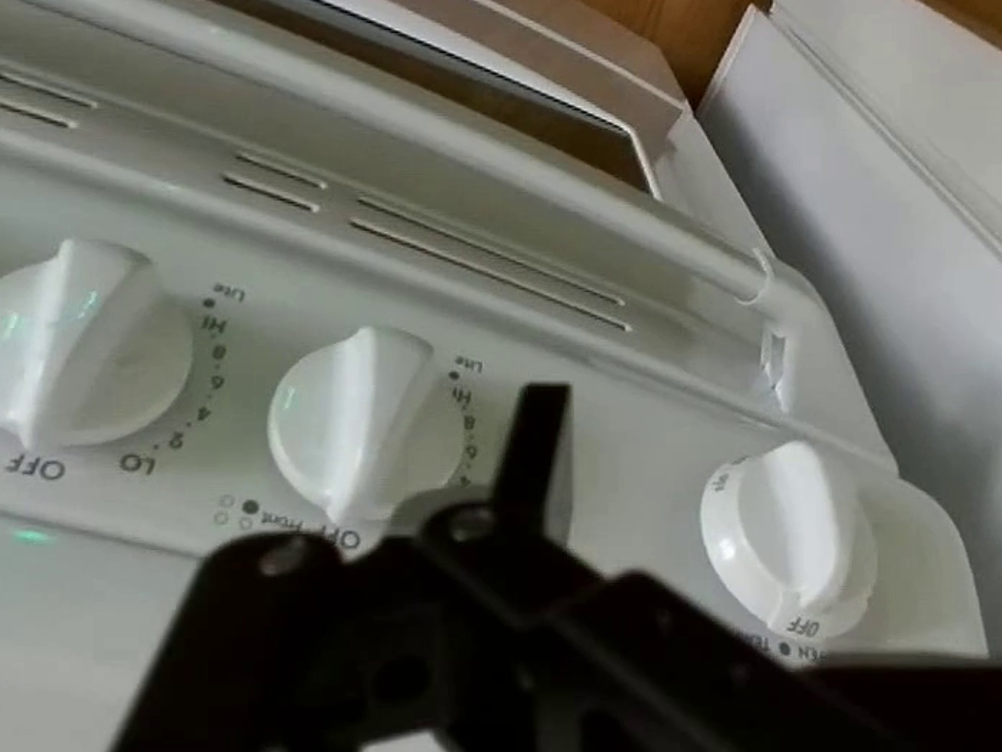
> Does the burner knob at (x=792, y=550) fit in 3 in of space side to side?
Yes
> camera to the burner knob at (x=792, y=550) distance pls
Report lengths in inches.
11.9
